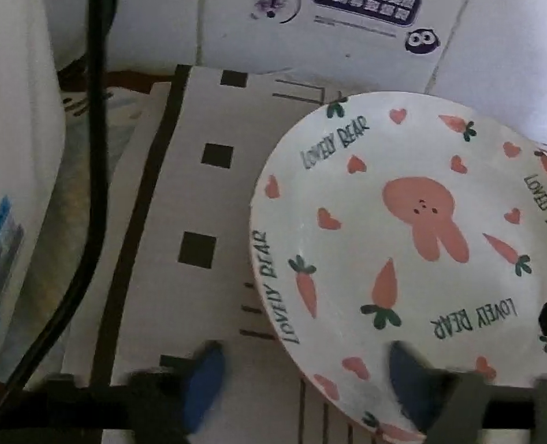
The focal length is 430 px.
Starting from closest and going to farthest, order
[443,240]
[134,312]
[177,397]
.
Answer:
[177,397] < [134,312] < [443,240]

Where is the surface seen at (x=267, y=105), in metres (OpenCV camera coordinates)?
(-0.004, -0.067, 0.242)

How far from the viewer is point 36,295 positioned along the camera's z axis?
0.159 metres

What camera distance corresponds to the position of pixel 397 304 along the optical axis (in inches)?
7.21

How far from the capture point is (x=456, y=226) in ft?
0.695

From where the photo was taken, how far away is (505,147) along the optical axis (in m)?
0.215

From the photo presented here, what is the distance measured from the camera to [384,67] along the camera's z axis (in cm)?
26.0

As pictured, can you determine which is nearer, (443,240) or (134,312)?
(134,312)

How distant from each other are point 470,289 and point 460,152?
3.02 inches

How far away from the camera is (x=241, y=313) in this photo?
0.555 ft

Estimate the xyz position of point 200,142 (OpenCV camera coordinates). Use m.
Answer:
(-0.037, -0.041, 0.219)

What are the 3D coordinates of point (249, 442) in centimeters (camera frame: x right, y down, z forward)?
(-1.0, 7.8, 14.0)

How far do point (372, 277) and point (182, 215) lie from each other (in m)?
0.089

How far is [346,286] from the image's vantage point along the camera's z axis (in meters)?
0.183

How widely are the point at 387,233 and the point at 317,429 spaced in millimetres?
99

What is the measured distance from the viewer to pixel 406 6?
0.734ft

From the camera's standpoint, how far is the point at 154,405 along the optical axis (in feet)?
0.264

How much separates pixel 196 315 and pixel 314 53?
178mm

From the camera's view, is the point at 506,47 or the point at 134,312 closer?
the point at 134,312

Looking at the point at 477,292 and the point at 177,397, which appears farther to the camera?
the point at 477,292

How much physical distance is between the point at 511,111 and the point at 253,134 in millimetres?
187

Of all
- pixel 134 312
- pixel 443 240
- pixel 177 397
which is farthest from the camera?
pixel 443 240

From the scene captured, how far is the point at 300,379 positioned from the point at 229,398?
0.028 meters
